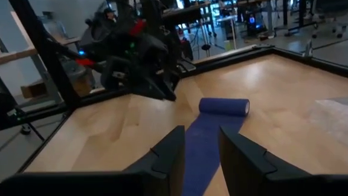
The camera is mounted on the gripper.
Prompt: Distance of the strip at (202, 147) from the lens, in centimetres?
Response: I'd say 32.9 cm.

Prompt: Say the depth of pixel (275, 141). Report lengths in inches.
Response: It's 11.7 in away.

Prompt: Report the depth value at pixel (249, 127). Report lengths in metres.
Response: Pixel (249, 127) sits about 0.347 m away.

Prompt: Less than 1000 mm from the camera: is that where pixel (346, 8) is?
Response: no

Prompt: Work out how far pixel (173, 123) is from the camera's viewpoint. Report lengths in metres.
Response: I'd say 0.431 m.

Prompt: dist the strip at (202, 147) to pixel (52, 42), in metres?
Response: They're about 0.565 m apart.

